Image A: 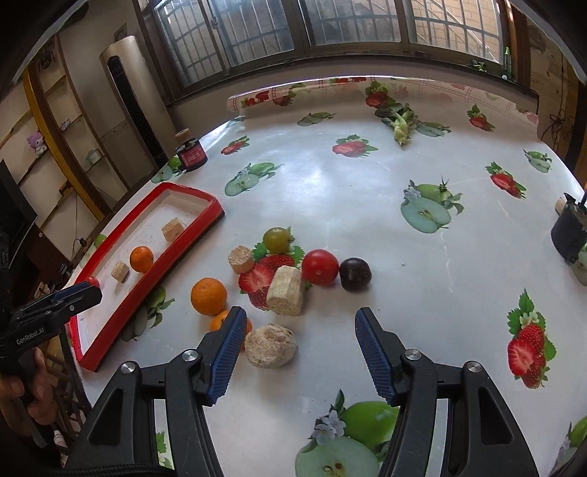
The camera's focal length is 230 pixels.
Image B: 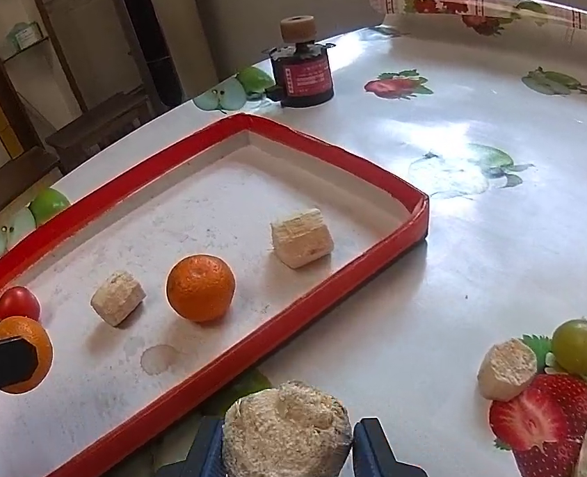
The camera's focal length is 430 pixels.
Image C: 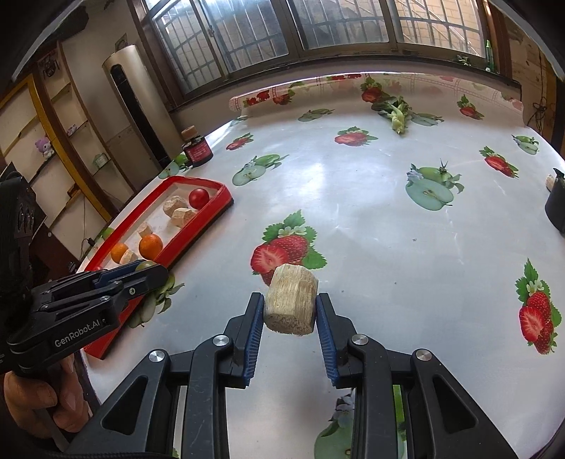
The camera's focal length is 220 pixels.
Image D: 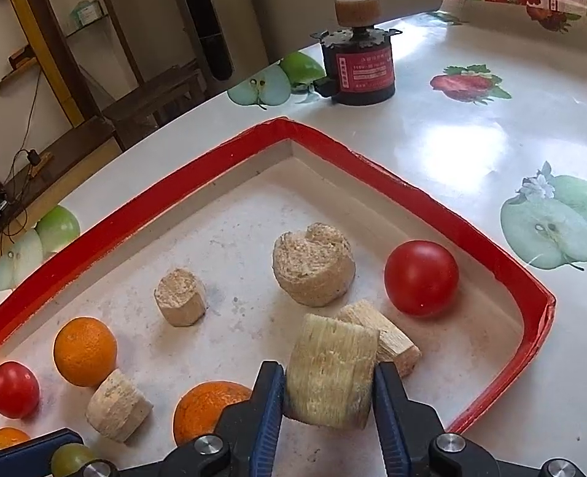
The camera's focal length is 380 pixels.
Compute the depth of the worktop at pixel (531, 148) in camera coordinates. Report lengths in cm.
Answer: Depth: 22.0 centimeters.
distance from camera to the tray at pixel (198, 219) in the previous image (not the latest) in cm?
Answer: Close to 24.9 centimeters.
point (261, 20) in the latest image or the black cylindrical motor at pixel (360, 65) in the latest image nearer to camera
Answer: Should be the black cylindrical motor at pixel (360, 65) in the latest image.
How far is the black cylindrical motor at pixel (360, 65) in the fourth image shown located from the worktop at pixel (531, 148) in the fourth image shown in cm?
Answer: 14.3 centimeters or so.
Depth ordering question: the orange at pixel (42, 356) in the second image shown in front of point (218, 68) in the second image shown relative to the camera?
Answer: yes
